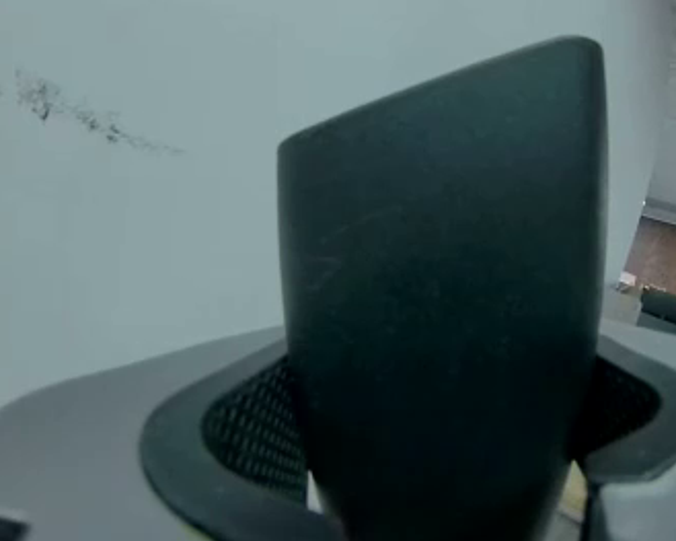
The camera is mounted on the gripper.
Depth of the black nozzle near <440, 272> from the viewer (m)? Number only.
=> 0.071
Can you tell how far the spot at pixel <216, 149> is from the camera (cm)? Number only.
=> 18.6
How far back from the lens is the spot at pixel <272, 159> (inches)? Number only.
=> 8.1
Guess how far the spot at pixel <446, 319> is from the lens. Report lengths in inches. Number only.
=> 2.9
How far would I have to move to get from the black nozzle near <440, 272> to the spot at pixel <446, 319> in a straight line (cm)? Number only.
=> 1.2
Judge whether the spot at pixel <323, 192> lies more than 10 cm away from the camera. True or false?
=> false
